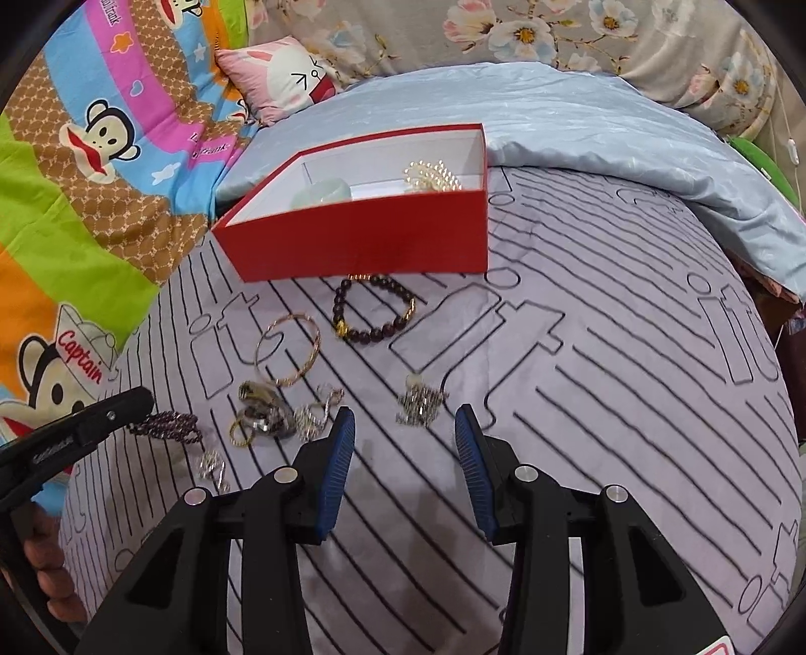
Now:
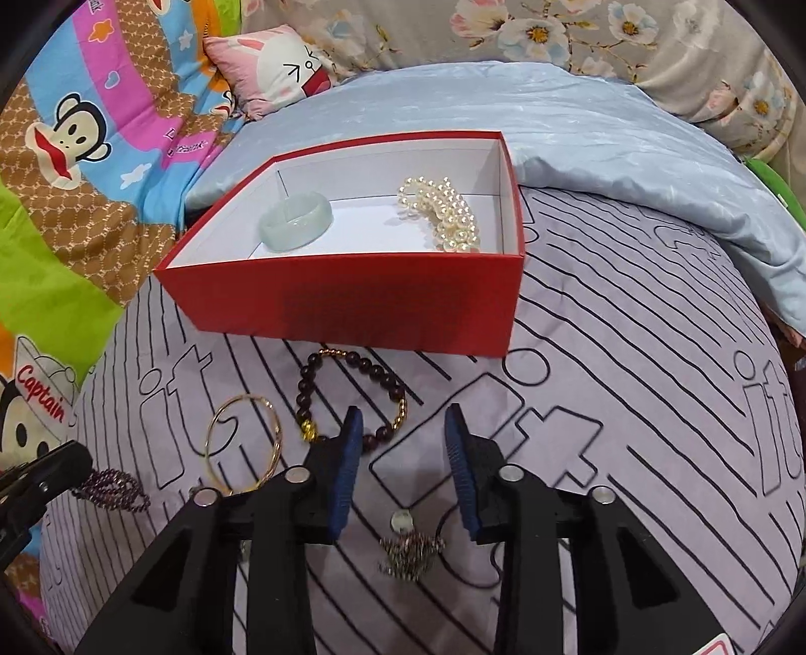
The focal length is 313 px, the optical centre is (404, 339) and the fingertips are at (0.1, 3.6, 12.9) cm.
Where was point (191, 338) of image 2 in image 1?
[237, 288]
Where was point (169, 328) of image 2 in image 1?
[215, 284]
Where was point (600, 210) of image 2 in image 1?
[568, 179]
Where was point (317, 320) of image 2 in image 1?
[344, 261]
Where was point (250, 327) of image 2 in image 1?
[291, 272]
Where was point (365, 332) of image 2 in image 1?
[382, 265]
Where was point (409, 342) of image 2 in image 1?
[415, 268]
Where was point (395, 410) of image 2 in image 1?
[407, 308]
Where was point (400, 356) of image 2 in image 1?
[409, 277]
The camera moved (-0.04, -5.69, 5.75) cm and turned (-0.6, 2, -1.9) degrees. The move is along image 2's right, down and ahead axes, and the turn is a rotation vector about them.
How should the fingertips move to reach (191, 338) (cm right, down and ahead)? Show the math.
In image 1: (237, 288)
Lens distortion: too large to triangulate
Estimated depth ≈ 20.7 cm
Right of the camera ≈ -17.0 cm
Down from the camera ≈ -0.1 cm
From the fingertips = (right, down, depth) - fingertips = (-17.0, -0.1, 20.7) - (0.1, 3.6, 12.9) = (-17.1, -3.7, 7.8) cm
If I closed now, would that point be between the fingertips? no
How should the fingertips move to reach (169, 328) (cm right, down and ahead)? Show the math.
In image 1: (215, 284)
Lens distortion: too large to triangulate
Estimated depth ≈ 21.9 cm
Right of the camera ≈ -20.8 cm
Down from the camera ≈ -1.0 cm
From the fingertips = (right, down, depth) - fingertips = (-20.8, -1.0, 21.9) - (0.1, 3.6, 12.9) = (-20.9, -4.6, 9.0) cm
If I closed now, would that point be between the fingertips? no
